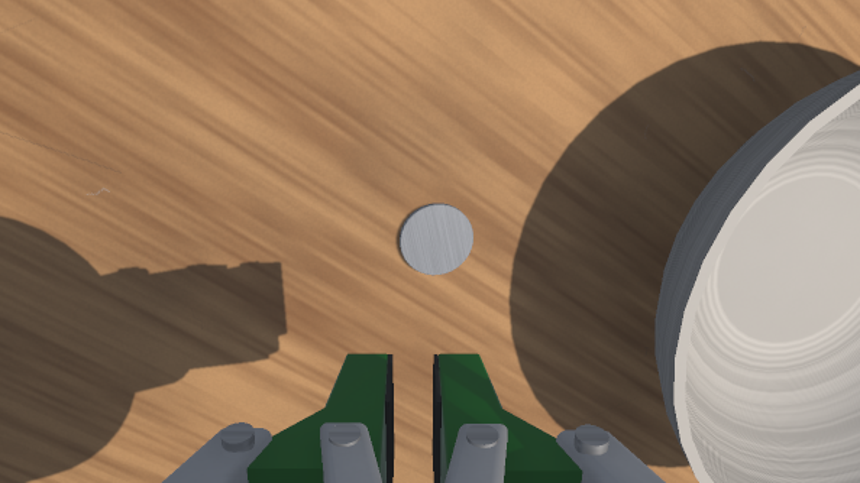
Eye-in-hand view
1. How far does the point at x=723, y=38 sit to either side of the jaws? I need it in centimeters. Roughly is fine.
9 to the right
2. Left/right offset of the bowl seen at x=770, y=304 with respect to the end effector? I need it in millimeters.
117 to the right
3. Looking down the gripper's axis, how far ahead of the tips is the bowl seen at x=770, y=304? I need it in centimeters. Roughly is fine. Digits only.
9
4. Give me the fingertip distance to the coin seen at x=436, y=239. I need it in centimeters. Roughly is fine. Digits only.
7
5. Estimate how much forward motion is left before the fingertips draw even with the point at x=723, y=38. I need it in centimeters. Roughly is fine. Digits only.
9
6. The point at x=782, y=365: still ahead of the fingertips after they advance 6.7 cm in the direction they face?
Yes.
